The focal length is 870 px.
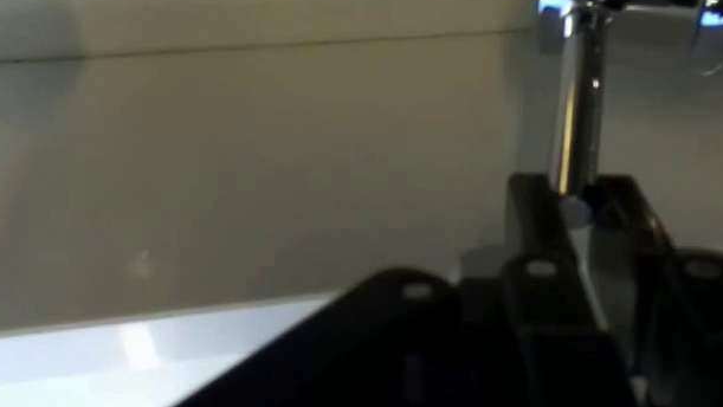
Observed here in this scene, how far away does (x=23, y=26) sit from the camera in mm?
257

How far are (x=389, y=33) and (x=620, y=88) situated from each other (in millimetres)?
76

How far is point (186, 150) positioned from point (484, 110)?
0.288 ft

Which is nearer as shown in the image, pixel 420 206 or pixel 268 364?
pixel 268 364

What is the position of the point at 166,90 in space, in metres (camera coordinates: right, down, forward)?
(-0.058, -0.034, 0.260)

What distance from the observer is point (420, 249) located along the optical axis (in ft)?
0.724

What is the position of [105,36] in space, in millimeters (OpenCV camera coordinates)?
(-77, -51, 264)

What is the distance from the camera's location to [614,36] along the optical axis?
0.196 m

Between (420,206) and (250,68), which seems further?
(250,68)

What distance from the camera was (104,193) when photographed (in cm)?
23.0

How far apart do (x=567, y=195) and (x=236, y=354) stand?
0.311 feet

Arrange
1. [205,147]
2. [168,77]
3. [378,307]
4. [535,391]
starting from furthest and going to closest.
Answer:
[168,77]
[205,147]
[378,307]
[535,391]

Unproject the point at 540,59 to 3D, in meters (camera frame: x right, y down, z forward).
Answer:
(0.058, -0.047, 0.277)

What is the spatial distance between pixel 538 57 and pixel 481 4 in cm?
2.6

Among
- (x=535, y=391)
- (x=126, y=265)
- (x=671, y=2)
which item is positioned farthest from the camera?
(x=126, y=265)

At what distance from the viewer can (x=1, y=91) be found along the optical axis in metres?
0.256

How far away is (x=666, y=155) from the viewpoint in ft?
0.812

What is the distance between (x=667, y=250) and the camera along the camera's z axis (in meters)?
0.135

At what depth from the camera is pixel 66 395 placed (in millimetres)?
218

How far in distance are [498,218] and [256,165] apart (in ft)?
0.221

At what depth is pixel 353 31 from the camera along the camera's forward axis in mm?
276

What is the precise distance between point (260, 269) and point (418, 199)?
4.7cm

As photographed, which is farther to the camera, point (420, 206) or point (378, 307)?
point (420, 206)
